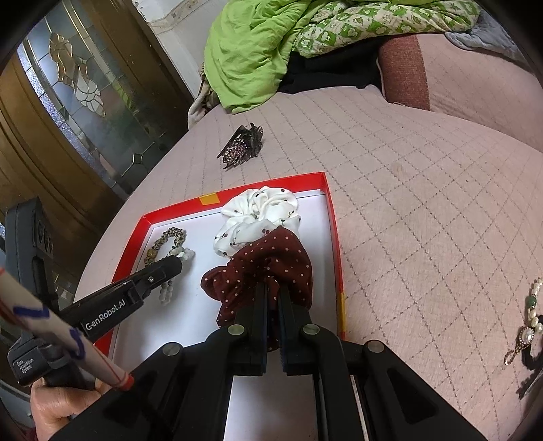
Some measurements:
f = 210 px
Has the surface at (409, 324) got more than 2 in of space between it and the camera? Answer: Yes
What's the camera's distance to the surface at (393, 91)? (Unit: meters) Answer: ~0.313 m
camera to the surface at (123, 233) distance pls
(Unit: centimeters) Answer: ~33.7 cm
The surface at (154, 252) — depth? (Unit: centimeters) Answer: ~23.9 cm
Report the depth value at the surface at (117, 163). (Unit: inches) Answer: ~25.7 in
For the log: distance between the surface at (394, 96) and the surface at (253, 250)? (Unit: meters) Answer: ~0.463 m
